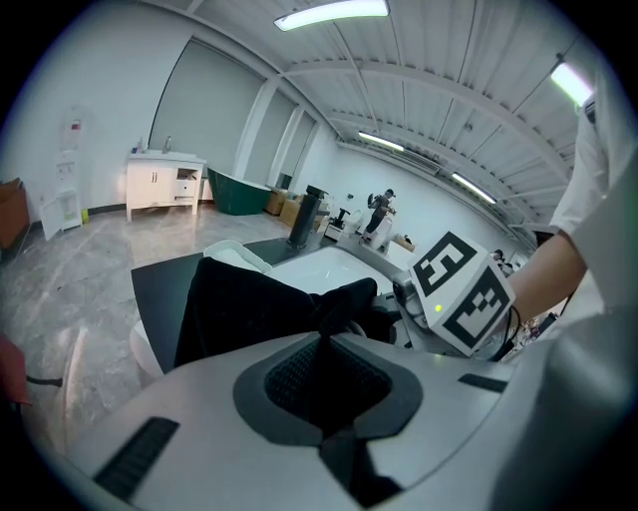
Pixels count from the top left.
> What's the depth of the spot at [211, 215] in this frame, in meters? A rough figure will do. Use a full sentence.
In this image, the depth of the spot at [211, 215] is roughly 2.02m.
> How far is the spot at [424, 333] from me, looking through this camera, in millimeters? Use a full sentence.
In camera coordinates, the spot at [424, 333] has a depth of 108mm.
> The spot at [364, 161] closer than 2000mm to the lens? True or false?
false
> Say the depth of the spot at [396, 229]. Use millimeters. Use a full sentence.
In camera coordinates, the spot at [396, 229] has a depth of 4345mm.
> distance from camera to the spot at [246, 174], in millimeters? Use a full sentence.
The distance from the camera to the spot at [246, 174] is 2730mm.
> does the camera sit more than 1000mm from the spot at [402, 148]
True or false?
true
